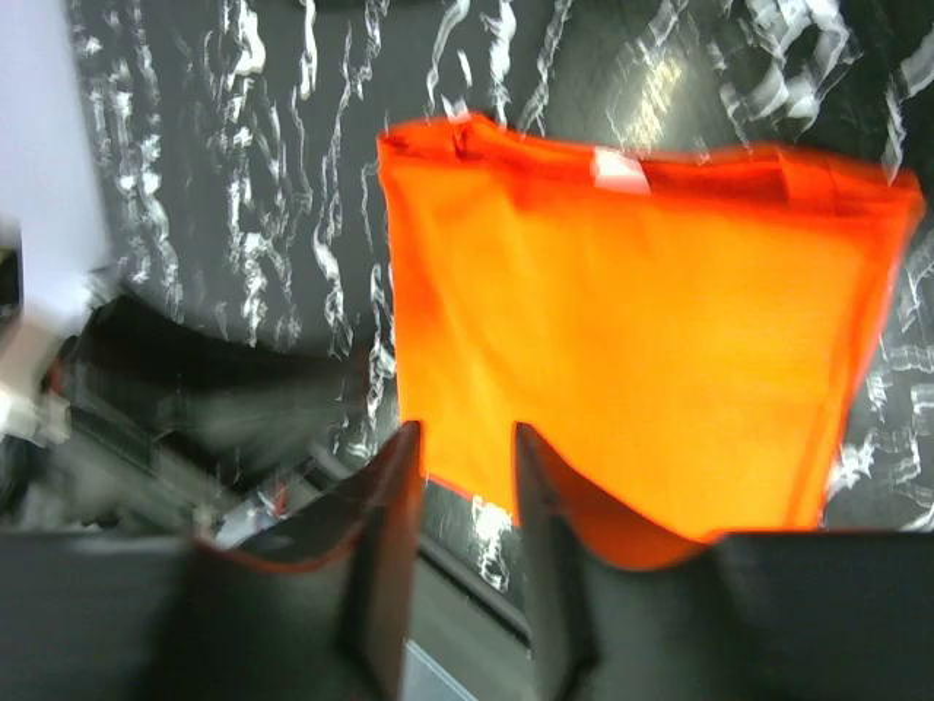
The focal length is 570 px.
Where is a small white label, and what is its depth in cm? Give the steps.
Location: (618, 171)
Opposite edges: (592, 167), (643, 173)
Size in the image = √((643 − 592)² + (173 − 167)²) = 51 px
Physical size ≈ 2.2 cm
Depth = focal length × physical size / size in the image = 570 × 2.2 / 51 = 24.6 cm
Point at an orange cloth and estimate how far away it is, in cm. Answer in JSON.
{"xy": [682, 332], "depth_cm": 23.4}
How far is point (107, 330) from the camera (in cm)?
25.1
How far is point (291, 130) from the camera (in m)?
0.361
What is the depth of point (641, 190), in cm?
22.7
